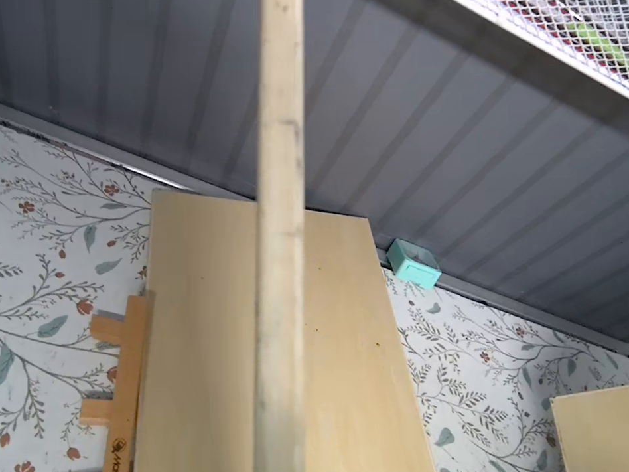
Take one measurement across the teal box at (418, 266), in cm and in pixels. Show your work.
True span ≈ 7.6 cm
Edges: (386, 253), (440, 275)
Span in pixels = sqrt((440 - 386)^2 + (275 - 253)^2) = 58 px
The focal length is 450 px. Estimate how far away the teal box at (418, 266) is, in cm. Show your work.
Distance = focal length * true span / span in pixels = 450 * 7.6 / 58 = 59.0 cm
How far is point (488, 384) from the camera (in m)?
0.593
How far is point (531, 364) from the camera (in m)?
0.638
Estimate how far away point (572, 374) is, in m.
0.660
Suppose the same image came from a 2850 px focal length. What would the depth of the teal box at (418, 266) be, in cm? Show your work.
Distance = focal length * true span / span in pixels = 2850 * 7.6 / 58 = 373.4 cm
